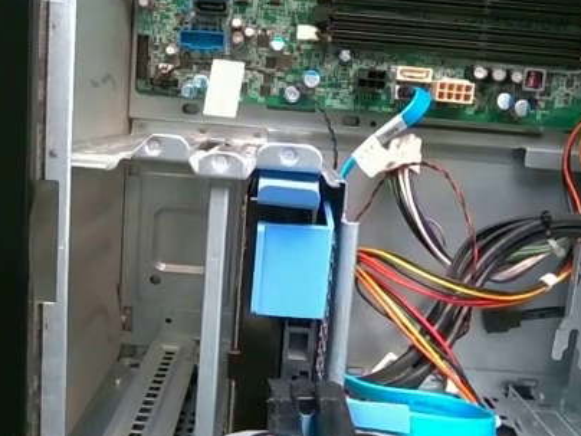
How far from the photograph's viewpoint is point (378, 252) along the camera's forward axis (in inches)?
10.25

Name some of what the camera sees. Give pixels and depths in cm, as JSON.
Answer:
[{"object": "metal drive cage", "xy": [161, 252], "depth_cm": 31.2}]

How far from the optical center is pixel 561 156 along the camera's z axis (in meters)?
0.30

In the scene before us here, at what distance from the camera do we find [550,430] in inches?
11.60

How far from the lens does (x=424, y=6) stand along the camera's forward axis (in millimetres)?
273

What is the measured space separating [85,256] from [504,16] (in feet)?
0.74

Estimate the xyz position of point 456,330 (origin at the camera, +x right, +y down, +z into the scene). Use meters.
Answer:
(0.074, 0.050, 0.259)

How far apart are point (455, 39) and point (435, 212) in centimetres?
9.1

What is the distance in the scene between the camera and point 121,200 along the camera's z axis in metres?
0.30

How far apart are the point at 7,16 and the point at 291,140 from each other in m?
0.18

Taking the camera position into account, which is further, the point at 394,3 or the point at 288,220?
the point at 394,3

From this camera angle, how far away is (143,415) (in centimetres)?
23.8

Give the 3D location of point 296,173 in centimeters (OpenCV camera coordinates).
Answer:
(0.2, -1.2, 15.3)

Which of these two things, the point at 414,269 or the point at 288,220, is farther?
the point at 414,269

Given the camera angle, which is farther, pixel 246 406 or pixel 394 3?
pixel 394 3

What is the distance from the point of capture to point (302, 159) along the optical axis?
0.15 meters

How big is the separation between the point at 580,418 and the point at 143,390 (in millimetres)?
226

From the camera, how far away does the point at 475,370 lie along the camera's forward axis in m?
0.33
